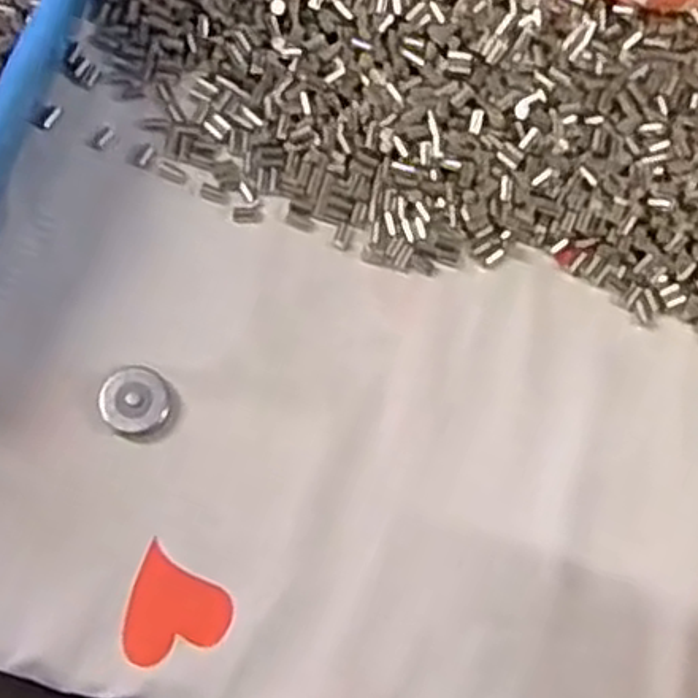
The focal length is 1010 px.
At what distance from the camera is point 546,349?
1.467 feet

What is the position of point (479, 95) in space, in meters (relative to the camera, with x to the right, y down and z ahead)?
(0.059, -0.113, 0.456)

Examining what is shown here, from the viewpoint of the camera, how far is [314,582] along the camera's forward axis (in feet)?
1.352

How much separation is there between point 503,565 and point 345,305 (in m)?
0.131

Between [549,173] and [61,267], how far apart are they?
0.719 feet

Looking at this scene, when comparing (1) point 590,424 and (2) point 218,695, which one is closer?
(2) point 218,695

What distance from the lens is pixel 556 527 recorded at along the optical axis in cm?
42.4

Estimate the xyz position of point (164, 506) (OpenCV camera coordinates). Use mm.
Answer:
(-76, 65, 416)

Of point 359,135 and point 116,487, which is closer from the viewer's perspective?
point 116,487

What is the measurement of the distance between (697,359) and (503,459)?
9.9cm

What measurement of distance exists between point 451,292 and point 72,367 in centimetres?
16.8

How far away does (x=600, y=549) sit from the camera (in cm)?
42.2

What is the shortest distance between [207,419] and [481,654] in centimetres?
14.9

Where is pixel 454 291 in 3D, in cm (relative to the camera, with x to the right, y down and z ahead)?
(4.7, -2.6, 45.2)

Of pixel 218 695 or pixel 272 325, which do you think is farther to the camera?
pixel 272 325

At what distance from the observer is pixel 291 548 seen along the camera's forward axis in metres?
0.415

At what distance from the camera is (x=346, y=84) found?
46.3cm

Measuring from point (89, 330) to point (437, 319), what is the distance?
15.1 centimetres

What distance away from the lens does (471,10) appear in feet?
1.506

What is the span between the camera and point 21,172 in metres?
0.451

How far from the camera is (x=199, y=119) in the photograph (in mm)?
465
